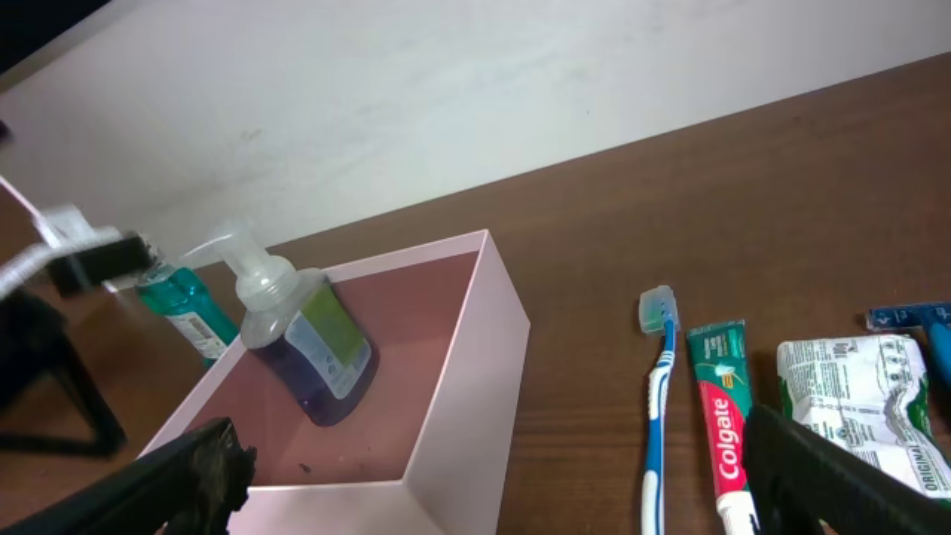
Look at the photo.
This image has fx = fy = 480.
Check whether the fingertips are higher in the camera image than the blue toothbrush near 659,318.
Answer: No
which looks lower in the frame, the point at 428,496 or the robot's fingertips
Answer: The point at 428,496
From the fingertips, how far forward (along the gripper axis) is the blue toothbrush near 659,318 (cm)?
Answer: Roughly 20.5cm
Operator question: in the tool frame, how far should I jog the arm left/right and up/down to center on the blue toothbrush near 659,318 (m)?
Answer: Right: 0.123m, down: 0.093m
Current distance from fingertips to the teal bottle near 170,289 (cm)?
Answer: Roughly 41.7cm
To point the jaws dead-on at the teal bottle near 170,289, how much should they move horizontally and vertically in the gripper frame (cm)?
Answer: Left: 26.5cm, down: 12.1cm
